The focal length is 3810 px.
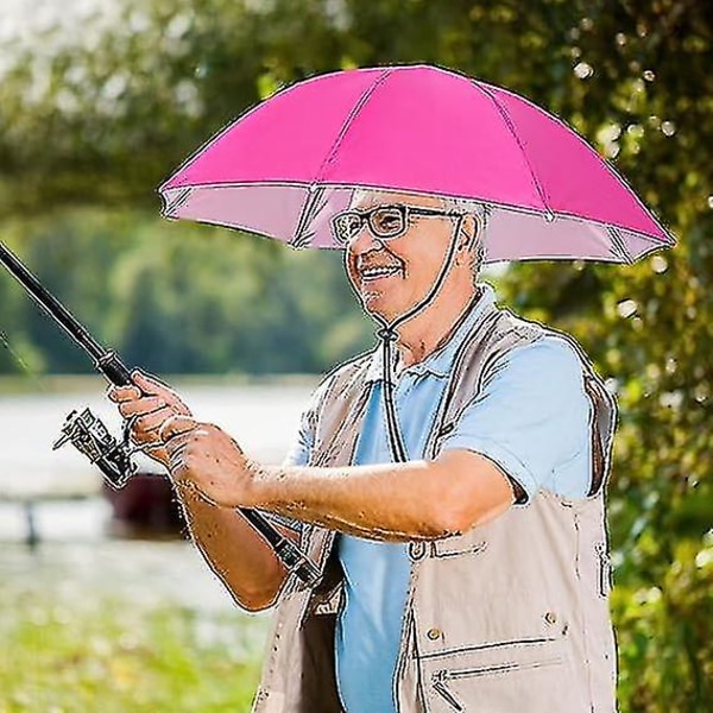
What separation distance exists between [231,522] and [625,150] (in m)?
4.42

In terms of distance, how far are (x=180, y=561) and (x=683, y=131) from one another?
20.0 metres

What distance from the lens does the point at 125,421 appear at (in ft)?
16.6

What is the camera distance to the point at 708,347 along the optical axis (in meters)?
9.55

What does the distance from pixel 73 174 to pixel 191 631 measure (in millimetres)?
6647

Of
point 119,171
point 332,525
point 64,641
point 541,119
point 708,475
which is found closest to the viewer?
point 332,525

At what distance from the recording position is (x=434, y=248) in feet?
16.6

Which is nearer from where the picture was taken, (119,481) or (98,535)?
(119,481)

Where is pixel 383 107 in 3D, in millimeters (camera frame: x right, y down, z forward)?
(37, -344, 5254)

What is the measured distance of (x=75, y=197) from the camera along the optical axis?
28.4 m

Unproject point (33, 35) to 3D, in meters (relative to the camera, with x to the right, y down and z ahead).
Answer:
(-1.97, -1.96, 23.23)

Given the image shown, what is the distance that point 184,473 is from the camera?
4.77 meters

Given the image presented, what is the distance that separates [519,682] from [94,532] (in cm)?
2862

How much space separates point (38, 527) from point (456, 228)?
1107 inches

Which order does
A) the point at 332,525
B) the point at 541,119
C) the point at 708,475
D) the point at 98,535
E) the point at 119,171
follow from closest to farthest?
the point at 332,525 < the point at 541,119 < the point at 708,475 < the point at 119,171 < the point at 98,535

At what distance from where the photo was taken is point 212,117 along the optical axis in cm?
1950

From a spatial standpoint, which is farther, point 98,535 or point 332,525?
point 98,535

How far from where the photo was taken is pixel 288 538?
17.9 feet

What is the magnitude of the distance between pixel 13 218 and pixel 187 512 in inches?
1011

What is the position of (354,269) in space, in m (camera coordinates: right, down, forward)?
(0.00, -0.12, 5.10)

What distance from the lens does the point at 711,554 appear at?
9.09m

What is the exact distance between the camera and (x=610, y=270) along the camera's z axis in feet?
33.2

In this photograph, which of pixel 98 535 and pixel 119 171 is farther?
pixel 98 535
